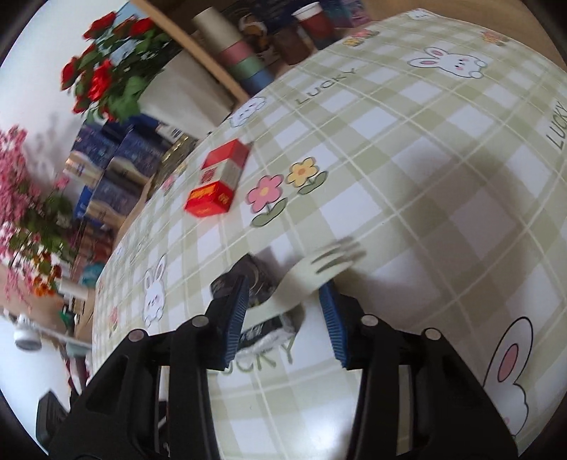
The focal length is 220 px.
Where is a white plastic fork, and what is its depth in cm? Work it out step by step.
Pixel: (319, 267)
Endpoints: (283, 276), (301, 301)
Apparent size = sqrt((301 - 283)^2 + (301 - 276)^2) = 31 px
True size ≈ 1.8 cm
Distance from the camera = focal length * true size / apparent size = 220 * 1.8 / 31 = 12.8 cm
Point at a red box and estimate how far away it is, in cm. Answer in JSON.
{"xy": [211, 197], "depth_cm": 20.4}
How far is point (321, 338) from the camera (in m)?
0.113
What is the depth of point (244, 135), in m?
0.278
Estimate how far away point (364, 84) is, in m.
0.191
